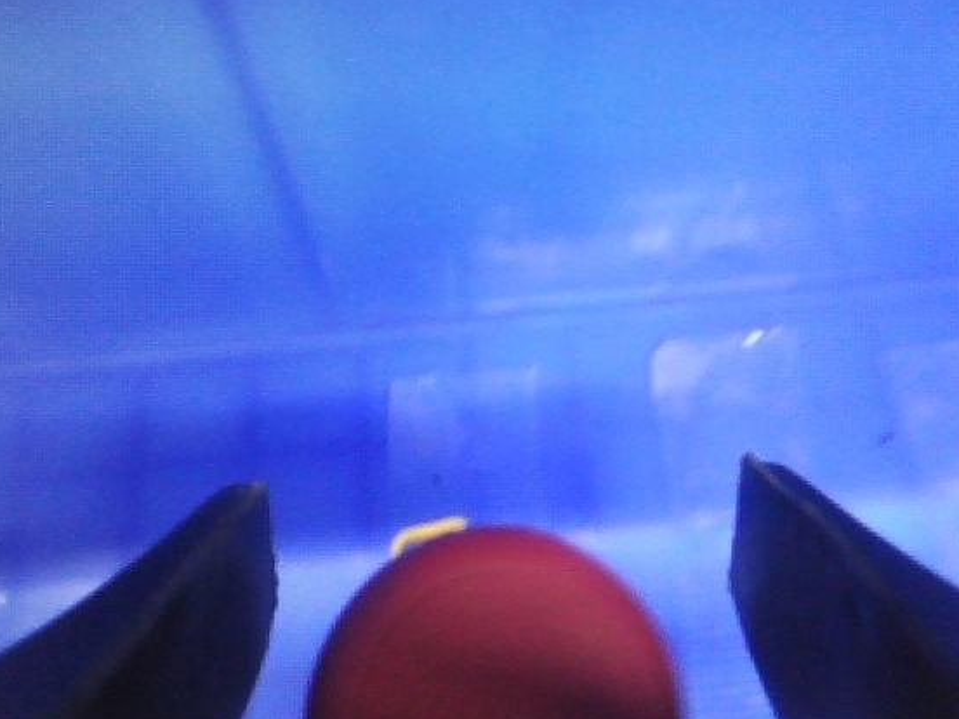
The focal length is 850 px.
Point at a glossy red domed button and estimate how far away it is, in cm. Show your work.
Position in the image: (494, 634)
Edge pixels: (332, 633), (657, 633)
Apparent span = 657 − 332 = 325 px
Actual span ≈ 3.5 cm
Depth = focal length × actual span ÷ apparent span = 850 × 3.5 ÷ 325 = 9.2 cm
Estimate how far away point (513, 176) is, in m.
0.132
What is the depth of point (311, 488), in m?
0.175
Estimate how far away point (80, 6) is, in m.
0.094
